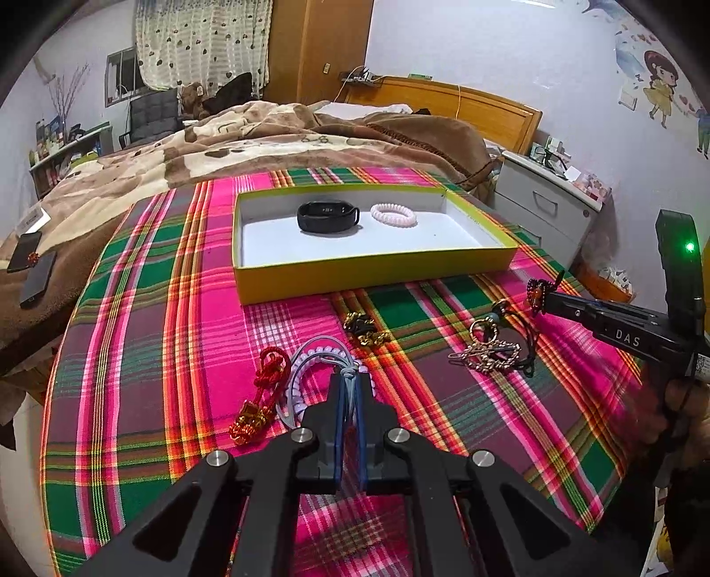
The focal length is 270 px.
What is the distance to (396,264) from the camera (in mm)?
213

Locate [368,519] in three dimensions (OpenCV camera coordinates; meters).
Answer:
(0.008, 0.101, 0.104)

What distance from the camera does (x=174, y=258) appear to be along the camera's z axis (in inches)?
8.82

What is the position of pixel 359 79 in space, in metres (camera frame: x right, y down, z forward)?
(0.056, -1.661, 1.436)

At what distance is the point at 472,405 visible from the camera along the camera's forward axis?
0.509ft

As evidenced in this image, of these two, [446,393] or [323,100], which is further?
[323,100]

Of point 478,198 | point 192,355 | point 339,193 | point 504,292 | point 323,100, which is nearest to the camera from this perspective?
point 192,355

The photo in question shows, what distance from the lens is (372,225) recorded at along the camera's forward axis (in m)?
0.297

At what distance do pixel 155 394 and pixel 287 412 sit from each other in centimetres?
8.7

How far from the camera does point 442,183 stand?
0.480 metres

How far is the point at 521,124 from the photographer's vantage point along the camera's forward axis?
0.880 meters

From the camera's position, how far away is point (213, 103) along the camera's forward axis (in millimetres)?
1558

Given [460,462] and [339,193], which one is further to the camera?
[339,193]

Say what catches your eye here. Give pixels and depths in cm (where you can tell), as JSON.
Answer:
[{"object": "shallow box", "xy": [373, 275], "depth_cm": 21.4}, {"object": "lilac spiral hair tie", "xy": [301, 373]}, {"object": "bright plaid cloth", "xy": [178, 310], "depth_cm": 18.0}, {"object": "black band", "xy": [327, 216]}, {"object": "pale pink coiled hair tie", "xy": [394, 215]}, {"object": "knotted red cord charm", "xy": [261, 400]}]

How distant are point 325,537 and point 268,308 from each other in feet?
0.508

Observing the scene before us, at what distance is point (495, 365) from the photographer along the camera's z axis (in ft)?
0.585

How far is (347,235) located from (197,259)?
15.3 centimetres

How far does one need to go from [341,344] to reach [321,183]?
1.020 ft
